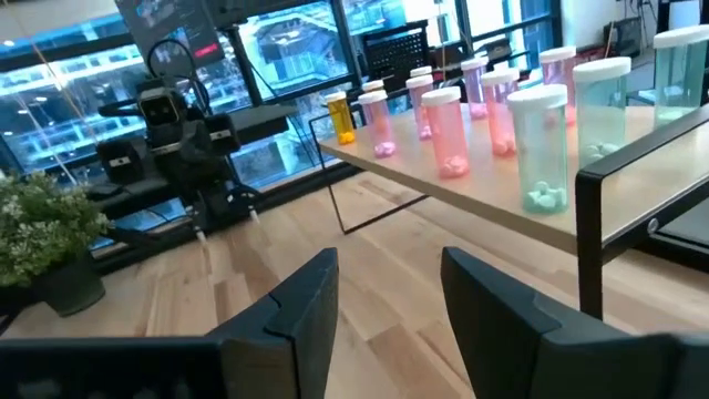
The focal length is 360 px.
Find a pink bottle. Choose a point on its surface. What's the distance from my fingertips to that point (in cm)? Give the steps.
Where the fingertips would meet: pixel (396, 261), depth ≈ 10.9 cm
Pink bottle: pixel (441, 100), depth ≈ 23.8 cm
Ahead = object depth - fingertip depth = 23.8 - 10.9 = 12.9 cm
Right of the fingertips ≈ 4.2 cm
Down from the fingertips ≈ -8.5 cm
Total distance = √(ahead² + right² + down²) = √(12.9² + 4.2² + (-8.5)²) = 16.0 cm
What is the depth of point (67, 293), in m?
0.521
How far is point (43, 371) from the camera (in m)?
0.035
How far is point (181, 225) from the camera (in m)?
0.731
